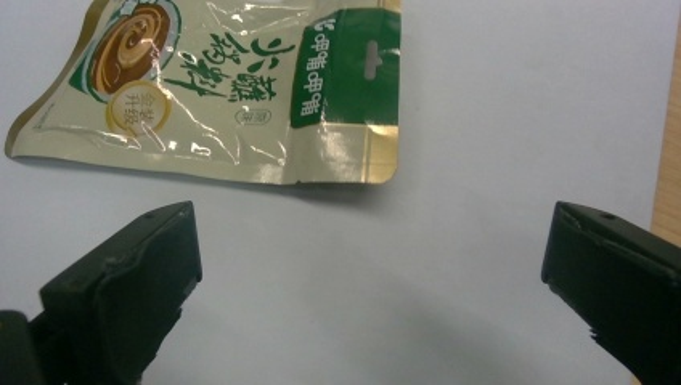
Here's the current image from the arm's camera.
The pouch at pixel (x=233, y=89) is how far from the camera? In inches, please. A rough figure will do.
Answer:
approximately 7in
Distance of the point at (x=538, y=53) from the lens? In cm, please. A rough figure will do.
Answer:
approximately 21cm
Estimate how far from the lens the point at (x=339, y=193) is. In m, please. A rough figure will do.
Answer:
approximately 0.16m
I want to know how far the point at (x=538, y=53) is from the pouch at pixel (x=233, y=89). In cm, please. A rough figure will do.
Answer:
approximately 18cm
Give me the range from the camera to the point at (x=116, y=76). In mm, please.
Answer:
approximately 172mm
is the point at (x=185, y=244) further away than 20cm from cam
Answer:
no
